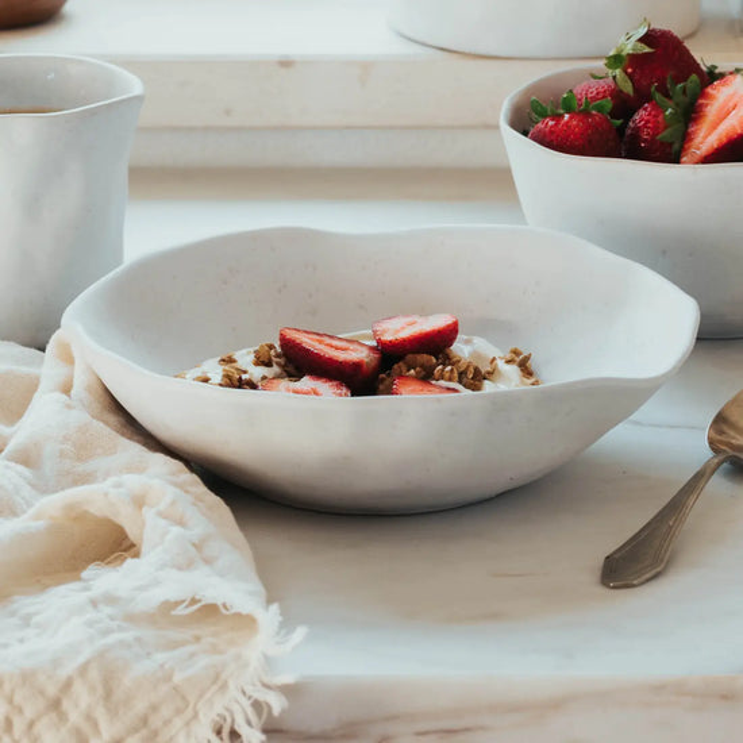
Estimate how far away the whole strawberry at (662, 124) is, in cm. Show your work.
Endpoints: (671, 77), (644, 160)
True size ~ 3.4 cm
Apparent size = sqrt((671 - 644)**2 + (160 - 77)**2) = 87 px
Focal length ~ 2430 px
Depth = focal length * true size / apparent size = 2430 * 3.4 / 87 = 95.0 cm
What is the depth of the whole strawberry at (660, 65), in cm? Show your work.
Endpoints: (604, 62), (708, 80)
True size ~ 4.2 cm
Apparent size = sqrt((708 - 604)**2 + (80 - 62)**2) = 106 px
Depth = focal length * true size / apparent size = 2430 * 4.2 / 106 = 96.3 cm
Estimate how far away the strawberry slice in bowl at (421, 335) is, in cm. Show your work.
Endpoints: (372, 336), (459, 329)
True size ~ 3.0 cm
Apparent size = sqrt((459 - 372)**2 + (336 - 329)**2) = 87 px
Depth = focal length * true size / apparent size = 2430 * 3.0 / 87 = 83.8 cm
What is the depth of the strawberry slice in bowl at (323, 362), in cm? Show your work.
Endpoints: (278, 342), (378, 372)
True size ~ 3.6 cm
Apparent size = sqrt((378 - 278)**2 + (372 - 342)**2) = 104 px
Depth = focal length * true size / apparent size = 2430 * 3.6 / 104 = 84.1 cm
